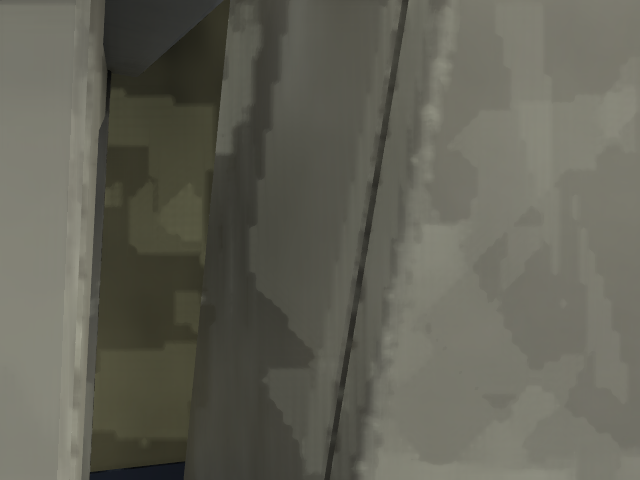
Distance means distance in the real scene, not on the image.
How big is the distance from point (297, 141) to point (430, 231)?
0.208m

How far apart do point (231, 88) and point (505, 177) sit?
52.6 cm

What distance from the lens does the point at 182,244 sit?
993 mm

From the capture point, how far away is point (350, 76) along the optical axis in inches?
14.63

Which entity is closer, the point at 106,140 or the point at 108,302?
the point at 106,140

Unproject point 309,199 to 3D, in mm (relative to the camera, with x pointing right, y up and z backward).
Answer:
(-9, 34, -434)

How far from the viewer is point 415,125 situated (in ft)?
0.949

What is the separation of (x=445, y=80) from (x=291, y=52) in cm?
25.7

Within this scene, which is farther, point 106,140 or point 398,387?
point 106,140

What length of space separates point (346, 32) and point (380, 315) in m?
0.212

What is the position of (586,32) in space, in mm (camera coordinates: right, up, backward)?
(158, 123, -305)

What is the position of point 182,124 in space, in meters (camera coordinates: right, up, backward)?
(-0.251, 0.211, -0.939)

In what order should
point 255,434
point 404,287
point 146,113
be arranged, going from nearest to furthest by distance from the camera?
point 404,287, point 255,434, point 146,113

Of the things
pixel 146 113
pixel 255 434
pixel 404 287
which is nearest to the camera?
pixel 404 287

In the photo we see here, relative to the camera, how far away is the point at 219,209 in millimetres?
777

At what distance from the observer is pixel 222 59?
0.937 metres

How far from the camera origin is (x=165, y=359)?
3.406 feet

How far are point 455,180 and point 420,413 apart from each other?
0.496ft

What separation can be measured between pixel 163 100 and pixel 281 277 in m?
0.567

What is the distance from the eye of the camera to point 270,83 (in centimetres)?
55.9

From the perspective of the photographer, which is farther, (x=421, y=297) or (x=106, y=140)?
(x=106, y=140)

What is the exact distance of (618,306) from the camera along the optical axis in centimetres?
37.7

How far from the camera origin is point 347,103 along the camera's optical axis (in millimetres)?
374
